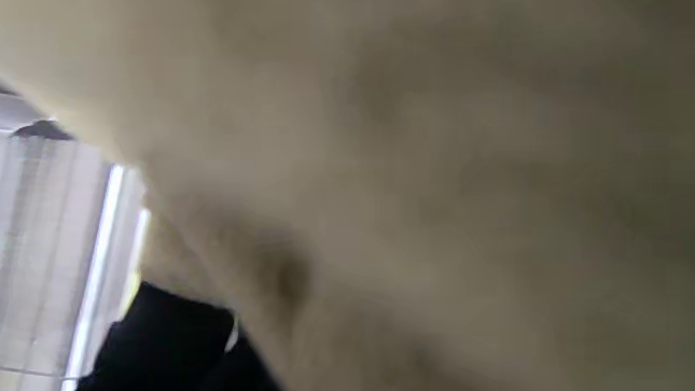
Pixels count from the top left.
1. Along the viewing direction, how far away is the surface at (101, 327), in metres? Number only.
0.493
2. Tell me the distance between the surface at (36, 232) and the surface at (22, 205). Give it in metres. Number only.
0.026
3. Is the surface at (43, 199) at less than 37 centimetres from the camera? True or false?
False
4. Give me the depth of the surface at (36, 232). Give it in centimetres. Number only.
49.1
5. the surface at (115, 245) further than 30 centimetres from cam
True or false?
True
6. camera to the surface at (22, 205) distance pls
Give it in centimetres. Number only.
48.9
